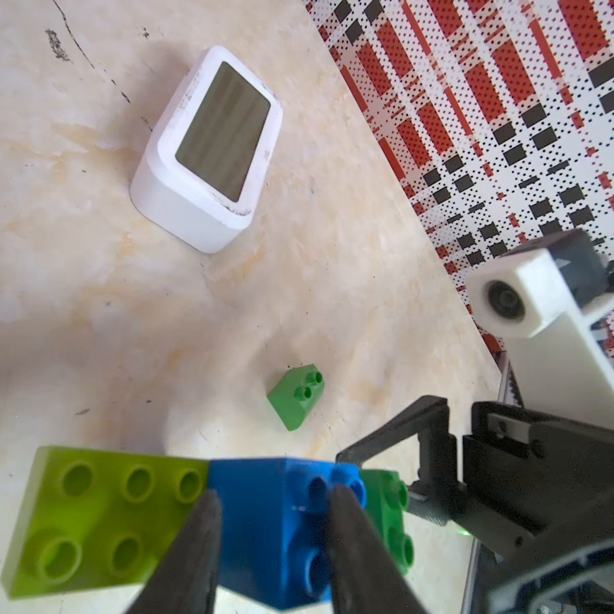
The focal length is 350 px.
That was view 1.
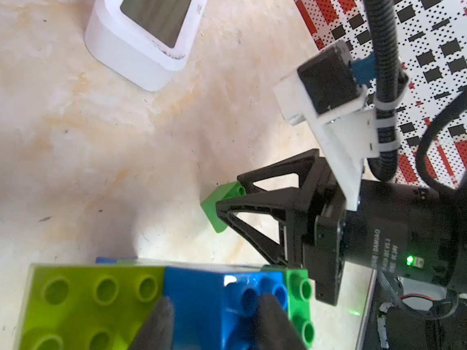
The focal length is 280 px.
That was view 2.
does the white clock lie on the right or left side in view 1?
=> left
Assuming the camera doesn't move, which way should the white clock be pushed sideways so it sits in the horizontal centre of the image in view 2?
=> right
